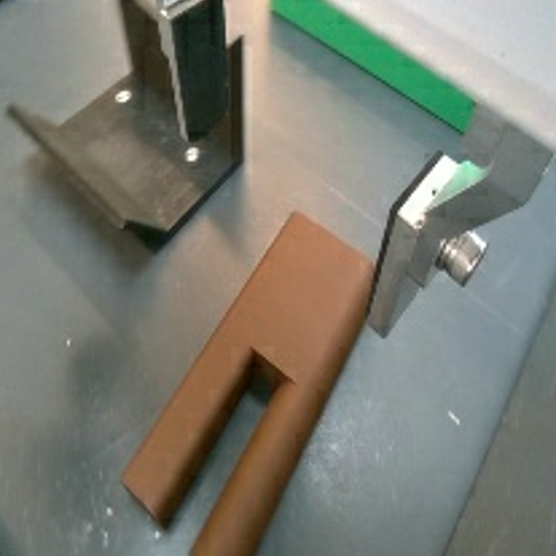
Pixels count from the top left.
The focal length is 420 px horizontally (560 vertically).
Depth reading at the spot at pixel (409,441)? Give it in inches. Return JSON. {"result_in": 8.8}
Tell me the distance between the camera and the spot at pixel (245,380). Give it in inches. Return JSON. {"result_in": 8.7}
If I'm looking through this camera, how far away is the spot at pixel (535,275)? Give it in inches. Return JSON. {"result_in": 10.9}
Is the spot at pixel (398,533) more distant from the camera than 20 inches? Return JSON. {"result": false}
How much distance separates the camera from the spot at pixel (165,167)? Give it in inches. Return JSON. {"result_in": 11.6}
